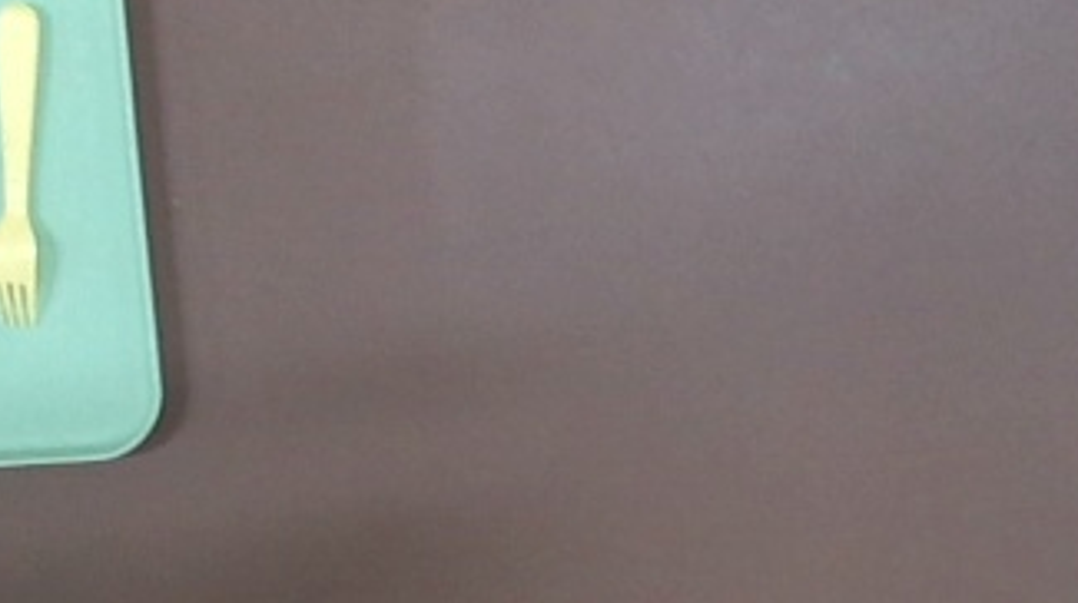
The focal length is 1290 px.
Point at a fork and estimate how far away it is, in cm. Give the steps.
Location: (18, 34)
Opposite edges: (13, 4), (13, 326)
Span in the image = 326 − 4 = 322 px
Physical span ≈ 15.7 cm
Depth = focal length × physical span / span in the image = 1290 × 15.7 / 322 = 62.9 cm
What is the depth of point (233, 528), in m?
0.650
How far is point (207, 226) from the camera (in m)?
0.633
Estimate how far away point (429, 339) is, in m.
0.637
